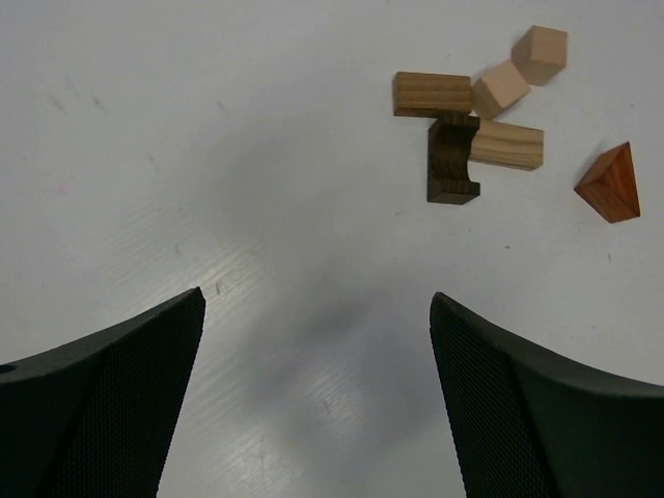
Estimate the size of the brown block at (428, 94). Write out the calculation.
True size ≈ 6.1 cm
Edge pixels: (394, 93), (471, 97)
Apparent size = √((471 − 394)² + (97 − 93)²) = 77 px
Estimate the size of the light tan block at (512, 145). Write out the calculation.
True size ≈ 5.7 cm
Edge pixels: (473, 139), (543, 151)
Apparent size = √((543 − 473)² + (151 − 139)²) = 71 px
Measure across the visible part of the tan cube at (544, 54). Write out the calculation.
True size ≈ 3.8 cm
Edge pixels: (525, 35), (559, 69)
Apparent size = √((559 − 525)² + (69 − 35)²) = 48 px
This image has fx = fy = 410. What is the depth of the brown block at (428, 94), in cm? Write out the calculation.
Depth = focal length × true size / apparent size = 410 × 6.1 / 77 = 32.5 cm
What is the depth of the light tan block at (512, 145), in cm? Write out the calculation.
Depth = focal length × true size / apparent size = 410 × 5.7 / 71 = 32.9 cm
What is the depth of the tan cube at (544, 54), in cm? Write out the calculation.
Depth = focal length × true size / apparent size = 410 × 3.8 / 48 = 32.5 cm
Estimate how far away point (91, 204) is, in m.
0.28
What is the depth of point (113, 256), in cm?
27.7
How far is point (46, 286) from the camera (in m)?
0.27
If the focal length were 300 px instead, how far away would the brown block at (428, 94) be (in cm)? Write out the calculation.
Depth = focal length × true size / apparent size = 300 × 6.1 / 77 = 23.8 cm
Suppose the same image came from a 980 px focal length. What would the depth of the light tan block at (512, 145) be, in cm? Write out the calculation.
Depth = focal length × true size / apparent size = 980 × 5.7 / 71 = 78.7 cm
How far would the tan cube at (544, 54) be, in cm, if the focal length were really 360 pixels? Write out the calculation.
Depth = focal length × true size / apparent size = 360 × 3.8 / 48 = 28.5 cm
